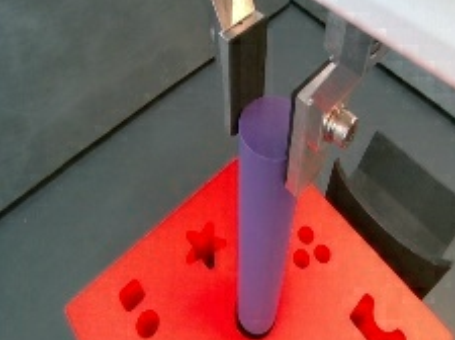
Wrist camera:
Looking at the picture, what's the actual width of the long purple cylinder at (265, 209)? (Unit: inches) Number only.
1.1
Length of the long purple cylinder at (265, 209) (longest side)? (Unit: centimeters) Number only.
14.7
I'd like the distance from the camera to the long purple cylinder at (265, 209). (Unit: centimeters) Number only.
15.5
